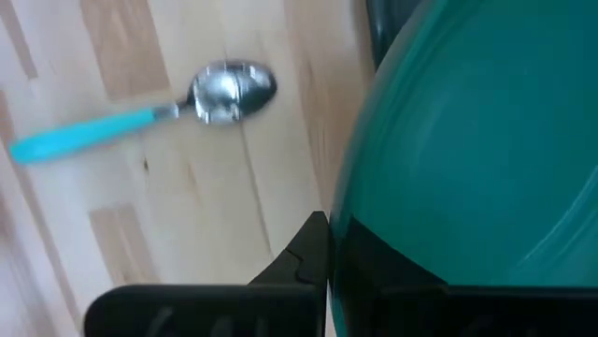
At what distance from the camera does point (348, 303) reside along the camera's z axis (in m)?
0.080

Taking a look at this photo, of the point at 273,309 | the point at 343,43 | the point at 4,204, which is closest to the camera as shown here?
the point at 273,309

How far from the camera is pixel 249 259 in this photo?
23.1cm

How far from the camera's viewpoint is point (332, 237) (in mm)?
87

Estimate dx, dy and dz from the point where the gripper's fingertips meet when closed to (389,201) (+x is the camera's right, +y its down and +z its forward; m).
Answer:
(0.022, -0.007, 0.003)

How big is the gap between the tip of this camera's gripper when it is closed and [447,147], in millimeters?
52

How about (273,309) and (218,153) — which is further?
(218,153)

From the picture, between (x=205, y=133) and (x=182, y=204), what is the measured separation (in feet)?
0.182

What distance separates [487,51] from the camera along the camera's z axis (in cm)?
10.4

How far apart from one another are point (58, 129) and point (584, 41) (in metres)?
0.283

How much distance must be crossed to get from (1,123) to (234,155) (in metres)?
0.166

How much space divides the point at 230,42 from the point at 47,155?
0.148 metres

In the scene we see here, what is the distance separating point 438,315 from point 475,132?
0.094m

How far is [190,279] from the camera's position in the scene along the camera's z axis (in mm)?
235

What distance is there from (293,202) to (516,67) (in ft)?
0.499

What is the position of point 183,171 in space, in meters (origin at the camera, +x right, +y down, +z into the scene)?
(-0.084, 0.001, 0.218)

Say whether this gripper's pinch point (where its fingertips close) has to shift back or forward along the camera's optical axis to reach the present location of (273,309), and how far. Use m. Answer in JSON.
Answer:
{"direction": "back", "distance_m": 0.073}

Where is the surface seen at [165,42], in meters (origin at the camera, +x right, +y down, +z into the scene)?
(-0.089, -0.085, 0.201)

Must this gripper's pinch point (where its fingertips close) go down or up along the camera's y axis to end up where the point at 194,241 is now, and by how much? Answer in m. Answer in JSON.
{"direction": "down", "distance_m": 0.035}

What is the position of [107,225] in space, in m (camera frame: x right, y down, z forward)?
(-0.145, 0.041, 0.227)

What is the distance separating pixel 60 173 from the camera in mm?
219

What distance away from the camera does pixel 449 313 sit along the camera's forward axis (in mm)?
37

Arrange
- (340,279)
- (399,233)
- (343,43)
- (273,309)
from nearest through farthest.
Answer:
(273,309) → (340,279) → (399,233) → (343,43)

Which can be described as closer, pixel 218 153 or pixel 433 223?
pixel 433 223

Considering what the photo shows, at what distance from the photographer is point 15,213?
22.6 cm

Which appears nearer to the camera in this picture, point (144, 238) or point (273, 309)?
point (273, 309)

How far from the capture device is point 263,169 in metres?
0.217
